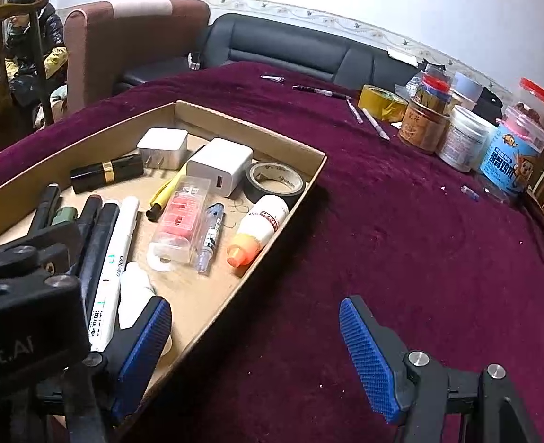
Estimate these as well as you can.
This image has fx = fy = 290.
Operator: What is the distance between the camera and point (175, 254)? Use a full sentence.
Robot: From where the picture was taken, point (175, 254) is about 19.5 cm away.
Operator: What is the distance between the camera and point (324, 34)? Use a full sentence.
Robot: From where the picture was taken, point (324, 34) is about 131.7 cm away.
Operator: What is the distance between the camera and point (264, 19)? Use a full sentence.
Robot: From where the picture was taken, point (264, 19) is about 138.6 cm away.
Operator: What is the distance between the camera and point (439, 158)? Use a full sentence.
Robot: From where the picture was taken, point (439, 158) is about 47.3 cm away.
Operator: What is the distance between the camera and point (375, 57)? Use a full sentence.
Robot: From where the picture was taken, point (375, 57) is about 125.7 cm away.
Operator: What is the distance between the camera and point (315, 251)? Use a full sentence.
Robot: From where the picture was taken, point (315, 251) is about 23.3 cm away.
